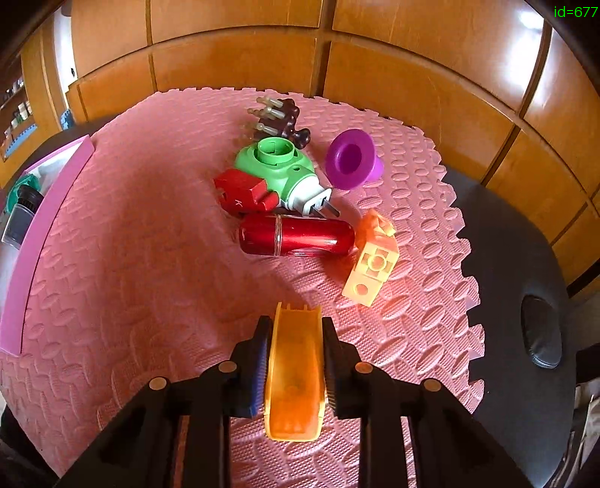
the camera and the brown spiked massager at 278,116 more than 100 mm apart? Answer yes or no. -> Yes
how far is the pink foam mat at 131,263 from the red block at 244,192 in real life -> 99 mm
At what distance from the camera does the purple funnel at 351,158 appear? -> 185 mm
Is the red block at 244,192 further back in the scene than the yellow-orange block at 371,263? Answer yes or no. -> Yes
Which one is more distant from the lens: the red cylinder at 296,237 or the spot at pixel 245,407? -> The red cylinder at 296,237
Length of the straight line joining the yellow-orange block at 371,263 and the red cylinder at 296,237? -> 46 mm
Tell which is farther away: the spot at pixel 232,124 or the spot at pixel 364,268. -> The spot at pixel 232,124
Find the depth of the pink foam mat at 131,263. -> 140 mm
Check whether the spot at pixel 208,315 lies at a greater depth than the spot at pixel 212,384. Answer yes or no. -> Yes
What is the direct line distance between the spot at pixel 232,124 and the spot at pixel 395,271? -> 258 mm
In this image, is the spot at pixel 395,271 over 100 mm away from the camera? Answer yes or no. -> Yes
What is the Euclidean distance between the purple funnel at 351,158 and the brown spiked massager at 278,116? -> 75 mm
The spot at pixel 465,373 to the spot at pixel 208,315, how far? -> 183 mm
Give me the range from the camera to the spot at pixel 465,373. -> 119 mm
